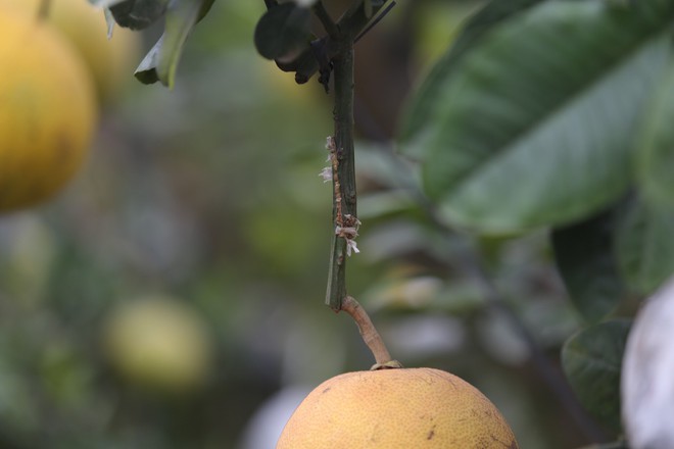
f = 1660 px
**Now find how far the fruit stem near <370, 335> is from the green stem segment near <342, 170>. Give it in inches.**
about 3.7 inches

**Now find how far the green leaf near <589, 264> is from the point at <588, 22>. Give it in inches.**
about 6.5 inches

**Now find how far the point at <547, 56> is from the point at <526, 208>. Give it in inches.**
about 2.7 inches

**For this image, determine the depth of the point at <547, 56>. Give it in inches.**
about 27.8 inches

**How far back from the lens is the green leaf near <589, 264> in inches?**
about 32.7 inches

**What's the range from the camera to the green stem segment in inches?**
about 29.5 inches

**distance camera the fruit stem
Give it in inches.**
about 31.5 inches

